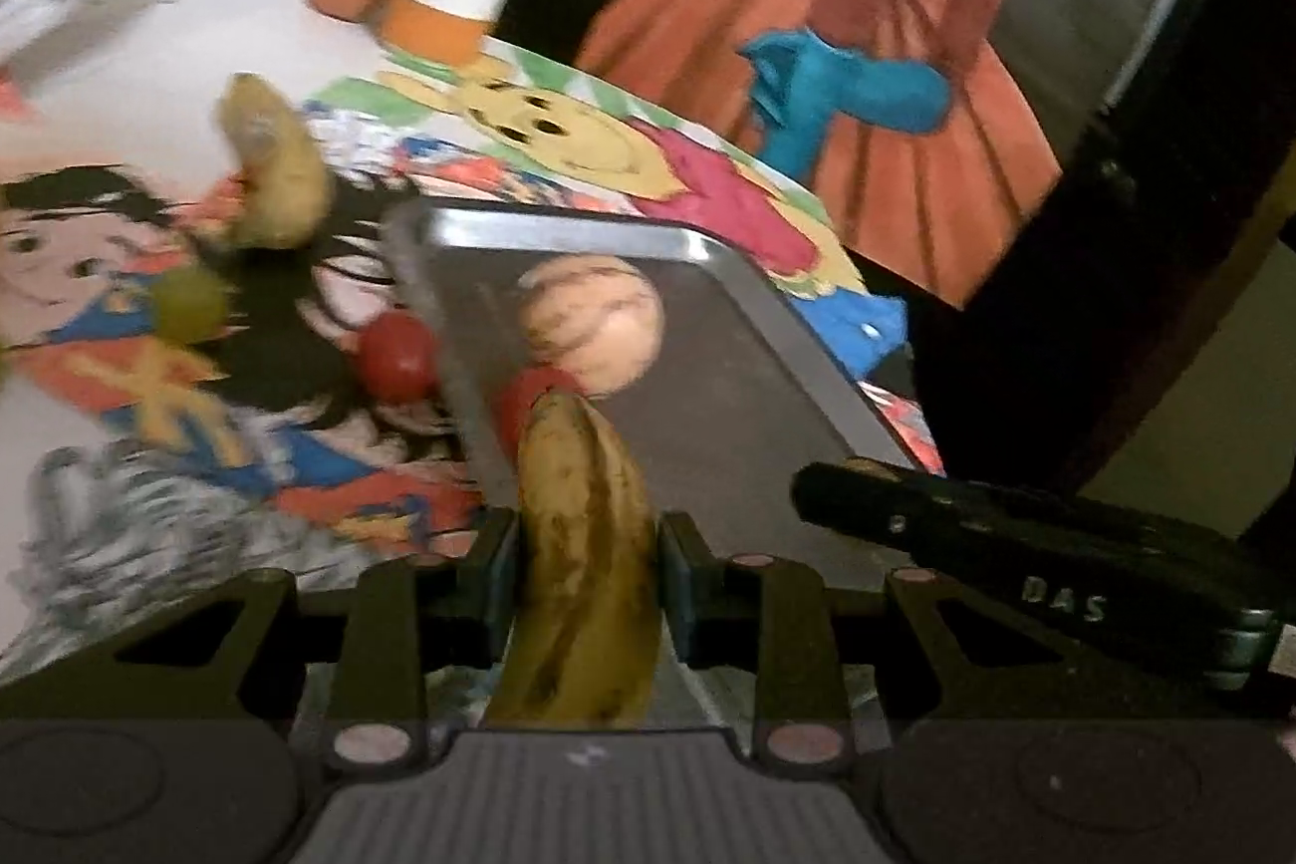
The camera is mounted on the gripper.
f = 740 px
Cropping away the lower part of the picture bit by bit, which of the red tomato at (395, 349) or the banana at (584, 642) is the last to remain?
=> The red tomato
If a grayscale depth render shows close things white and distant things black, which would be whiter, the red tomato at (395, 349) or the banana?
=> The banana
